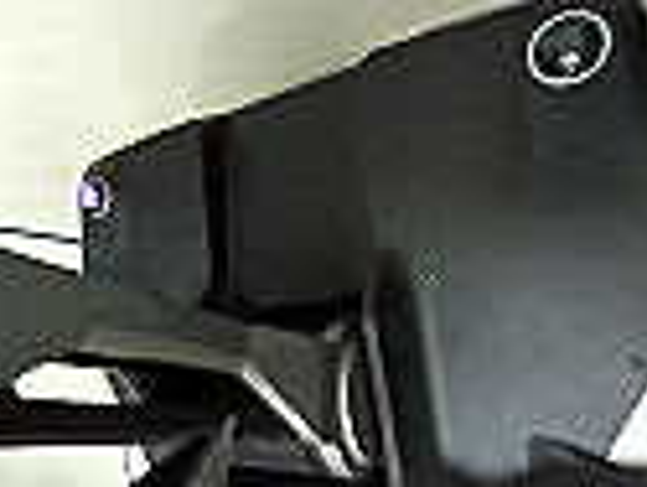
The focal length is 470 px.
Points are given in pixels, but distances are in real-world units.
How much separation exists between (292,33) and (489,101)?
1.544 ft

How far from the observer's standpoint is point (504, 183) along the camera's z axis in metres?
0.378

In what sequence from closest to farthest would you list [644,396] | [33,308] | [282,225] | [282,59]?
[33,308] → [644,396] → [282,225] → [282,59]

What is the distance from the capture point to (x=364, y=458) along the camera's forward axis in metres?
0.364

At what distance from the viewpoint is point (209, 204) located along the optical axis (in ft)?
1.741

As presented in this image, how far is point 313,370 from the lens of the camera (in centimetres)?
34.4

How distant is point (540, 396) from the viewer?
14.49 inches

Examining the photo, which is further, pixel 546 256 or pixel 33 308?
pixel 546 256

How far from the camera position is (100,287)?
0.674 feet

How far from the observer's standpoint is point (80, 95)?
969 millimetres

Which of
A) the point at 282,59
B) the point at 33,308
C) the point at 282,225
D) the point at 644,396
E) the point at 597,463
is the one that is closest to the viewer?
the point at 597,463

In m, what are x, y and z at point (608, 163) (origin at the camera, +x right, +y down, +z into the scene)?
(0.207, -0.058, 0.349)

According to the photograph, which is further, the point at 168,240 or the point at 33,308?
the point at 168,240

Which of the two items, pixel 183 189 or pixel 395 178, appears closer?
pixel 395 178

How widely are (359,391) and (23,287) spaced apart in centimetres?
26.2

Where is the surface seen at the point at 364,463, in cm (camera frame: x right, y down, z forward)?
(3.2, 17.1, 36.4)

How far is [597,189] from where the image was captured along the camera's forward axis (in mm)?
353

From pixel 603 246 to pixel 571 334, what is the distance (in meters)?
0.070

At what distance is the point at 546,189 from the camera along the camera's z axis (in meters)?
0.367

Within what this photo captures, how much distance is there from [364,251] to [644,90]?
24.6cm

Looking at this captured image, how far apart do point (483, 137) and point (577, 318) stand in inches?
6.16

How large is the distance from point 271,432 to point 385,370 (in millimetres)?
102

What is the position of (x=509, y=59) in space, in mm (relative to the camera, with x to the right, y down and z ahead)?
(145, -144, 371)
